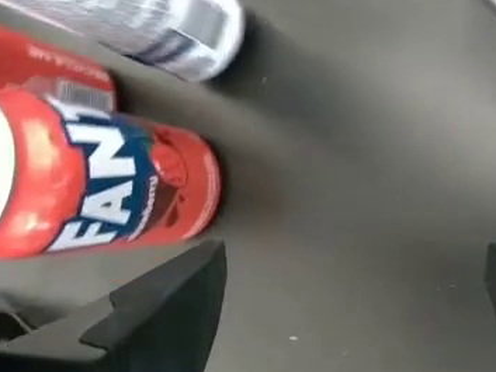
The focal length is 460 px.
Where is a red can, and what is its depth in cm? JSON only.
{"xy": [45, 174], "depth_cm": 15.9}
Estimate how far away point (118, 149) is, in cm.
18.7
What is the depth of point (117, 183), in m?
0.184
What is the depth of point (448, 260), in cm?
22.1
